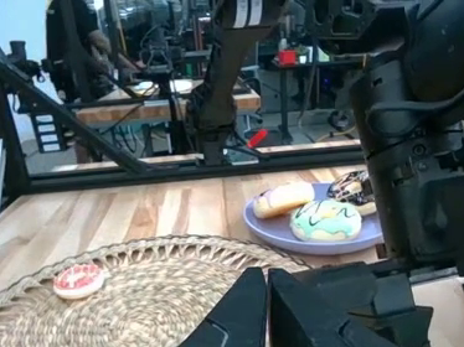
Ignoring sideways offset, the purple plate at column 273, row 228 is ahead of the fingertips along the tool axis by 0.38m.
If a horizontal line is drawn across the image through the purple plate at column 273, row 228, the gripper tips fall below it.
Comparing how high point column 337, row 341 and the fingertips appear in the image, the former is lower.
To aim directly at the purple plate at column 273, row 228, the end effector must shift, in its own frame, down.
